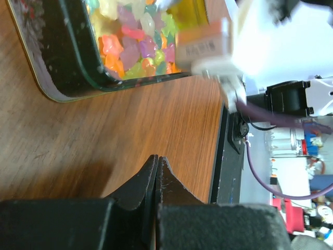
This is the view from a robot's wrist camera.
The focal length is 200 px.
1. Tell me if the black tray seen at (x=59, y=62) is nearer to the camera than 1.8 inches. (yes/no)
No
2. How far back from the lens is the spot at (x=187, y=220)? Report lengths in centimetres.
~3.2 centimetres
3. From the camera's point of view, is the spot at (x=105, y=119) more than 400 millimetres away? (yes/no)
No
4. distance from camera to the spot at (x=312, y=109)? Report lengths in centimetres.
~35.5 centimetres
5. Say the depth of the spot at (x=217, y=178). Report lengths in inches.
~14.1 inches
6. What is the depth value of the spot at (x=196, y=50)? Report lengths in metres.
~0.130 metres
